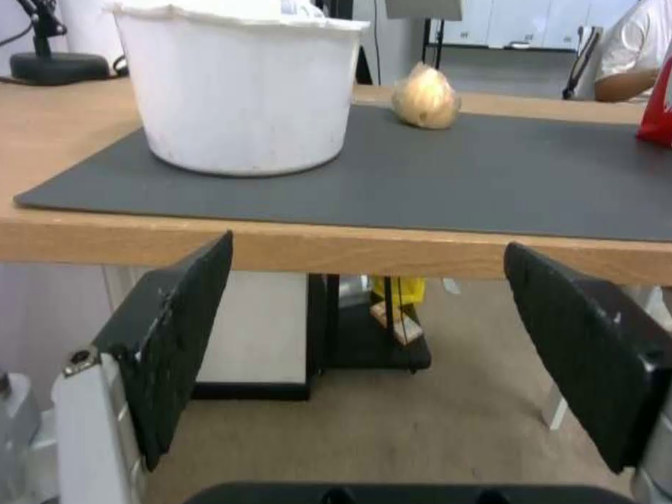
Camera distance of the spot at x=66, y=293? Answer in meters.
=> About 0.985 m.
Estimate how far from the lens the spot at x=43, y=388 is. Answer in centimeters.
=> It's about 107.9 cm away.
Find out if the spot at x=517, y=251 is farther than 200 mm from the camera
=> No.
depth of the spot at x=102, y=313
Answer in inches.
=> The depth is 39.4 in.
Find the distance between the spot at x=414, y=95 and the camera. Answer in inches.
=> The spot at x=414, y=95 sits about 18.7 in away.
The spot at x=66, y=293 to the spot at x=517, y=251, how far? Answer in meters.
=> ~1.192 m
